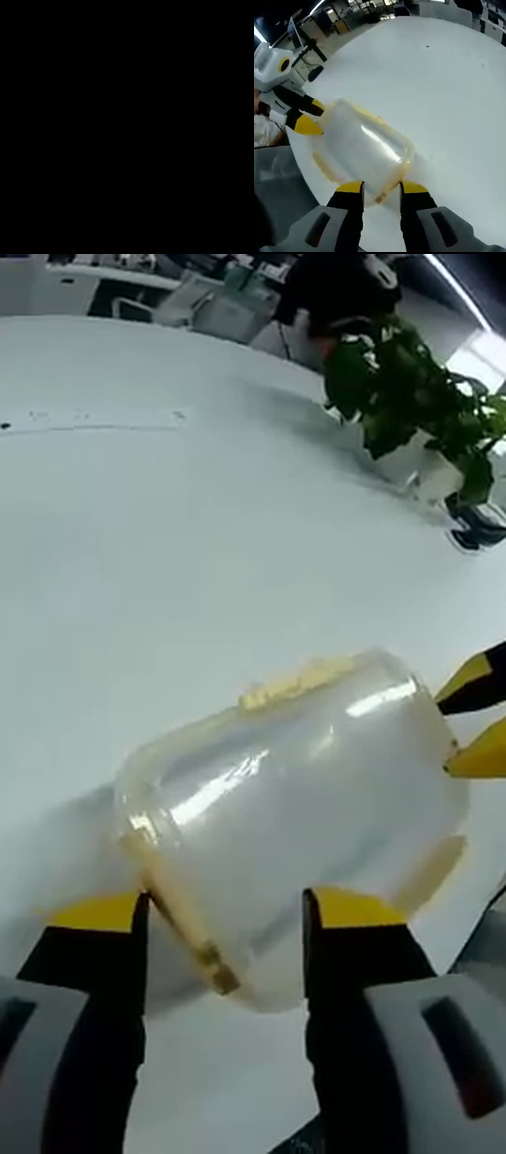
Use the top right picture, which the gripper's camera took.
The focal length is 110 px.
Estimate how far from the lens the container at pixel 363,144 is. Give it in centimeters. 23.0
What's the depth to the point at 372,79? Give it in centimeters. 30.2
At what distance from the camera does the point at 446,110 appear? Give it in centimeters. 20.3
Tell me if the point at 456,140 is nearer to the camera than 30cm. Yes.
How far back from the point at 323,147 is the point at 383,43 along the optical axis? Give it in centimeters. 12.3
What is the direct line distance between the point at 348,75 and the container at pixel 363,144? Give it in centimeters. 26.0
